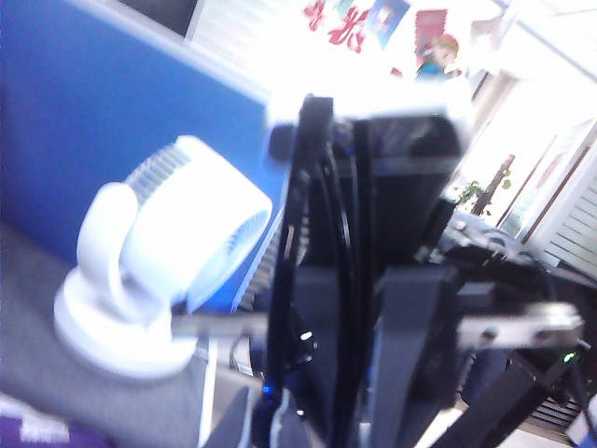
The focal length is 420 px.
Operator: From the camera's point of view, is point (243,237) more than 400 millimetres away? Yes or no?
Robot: yes
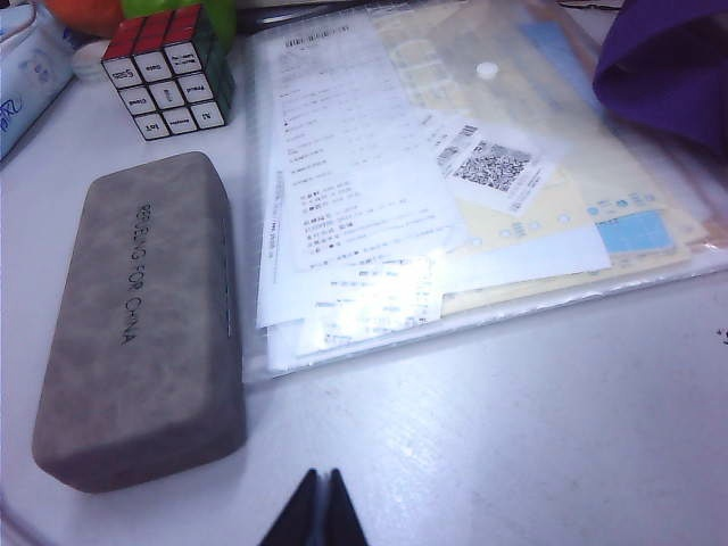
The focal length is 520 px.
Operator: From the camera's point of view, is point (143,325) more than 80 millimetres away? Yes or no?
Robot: yes
